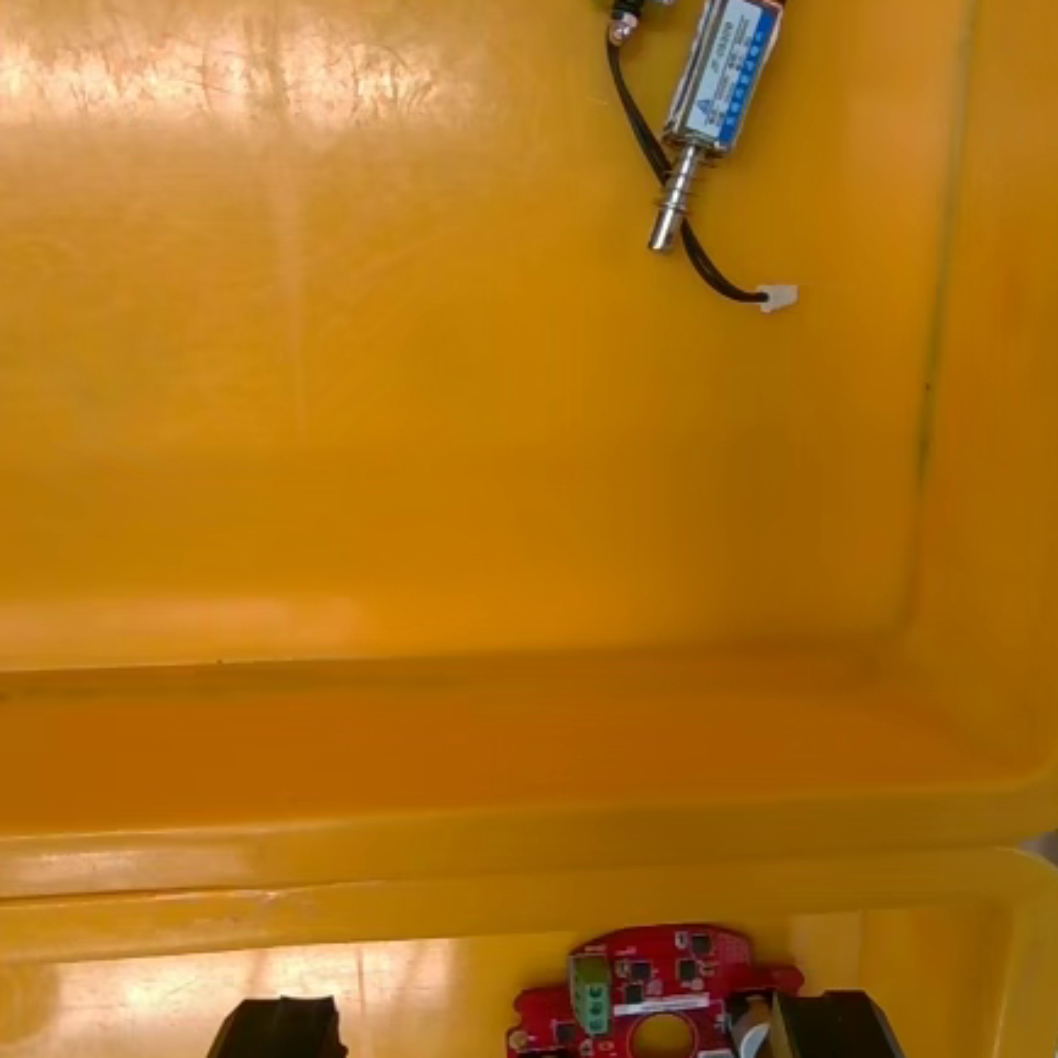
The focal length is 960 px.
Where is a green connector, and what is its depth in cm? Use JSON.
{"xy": [586, 978], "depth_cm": 27.2}
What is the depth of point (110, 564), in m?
0.232
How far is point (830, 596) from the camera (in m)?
0.250
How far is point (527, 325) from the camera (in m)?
0.222
